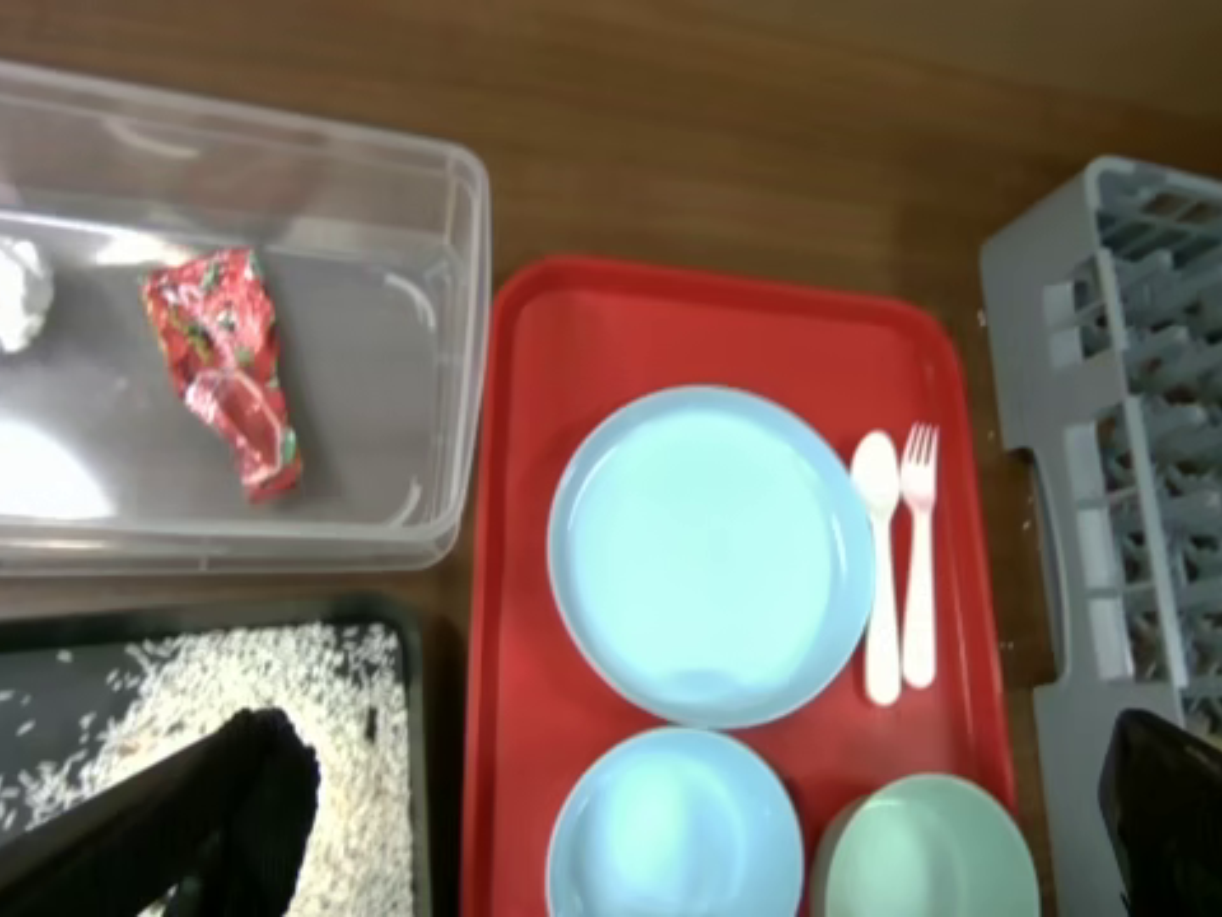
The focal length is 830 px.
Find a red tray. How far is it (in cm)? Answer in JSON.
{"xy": [614, 329], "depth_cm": 48.5}
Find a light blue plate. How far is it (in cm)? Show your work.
Pixel: (711, 531)
Endpoints: (551, 557), (871, 557)
Span in pixels = 871 - 551 = 320 px
True span ~ 18.3 cm
Depth = focal length * true span / span in pixels = 830 * 18.3 / 320 = 47.5 cm
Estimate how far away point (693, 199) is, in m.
0.535
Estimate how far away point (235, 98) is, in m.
0.460
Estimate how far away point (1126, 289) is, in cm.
57.8
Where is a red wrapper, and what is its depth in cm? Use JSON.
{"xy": [212, 317], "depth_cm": 40.8}
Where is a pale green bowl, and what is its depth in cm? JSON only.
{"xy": [925, 854], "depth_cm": 44.8}
